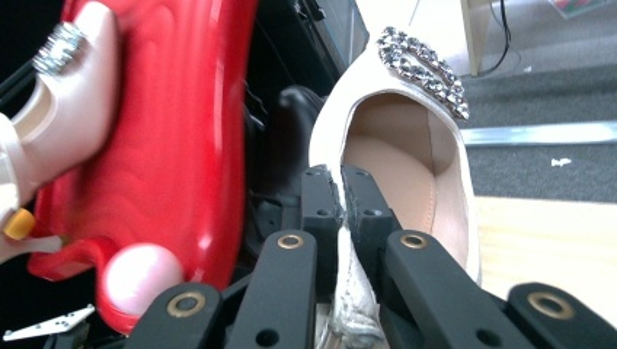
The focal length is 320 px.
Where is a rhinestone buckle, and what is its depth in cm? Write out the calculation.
Location: (57, 54)
Endpoints: (43, 73), (75, 26)
Size in the image = √((75 - 43)² + (73 - 26)²) = 57 px
Physical size ≈ 4.0 cm
Depth = focal length · physical size / size in the image = 320 · 4.0 / 57 = 22.5 cm
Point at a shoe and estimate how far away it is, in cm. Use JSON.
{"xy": [54, 134], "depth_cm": 22.2}
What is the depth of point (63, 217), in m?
0.29
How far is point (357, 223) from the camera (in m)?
0.08
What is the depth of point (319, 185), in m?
0.10
